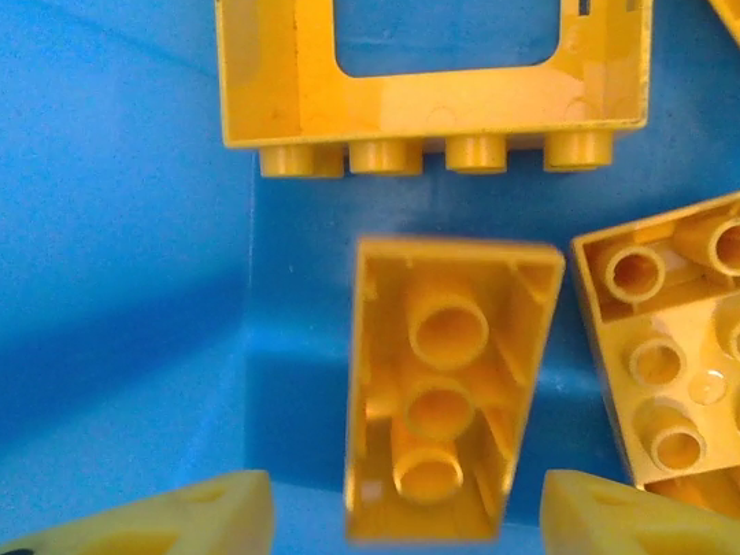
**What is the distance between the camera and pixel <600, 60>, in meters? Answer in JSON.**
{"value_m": 0.096}

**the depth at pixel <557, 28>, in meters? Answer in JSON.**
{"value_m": 0.102}

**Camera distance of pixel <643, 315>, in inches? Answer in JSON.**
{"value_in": 3.6}

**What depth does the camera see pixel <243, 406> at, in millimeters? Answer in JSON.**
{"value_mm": 132}

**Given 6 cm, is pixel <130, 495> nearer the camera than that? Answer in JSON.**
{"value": false}

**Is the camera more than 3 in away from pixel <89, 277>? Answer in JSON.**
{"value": true}

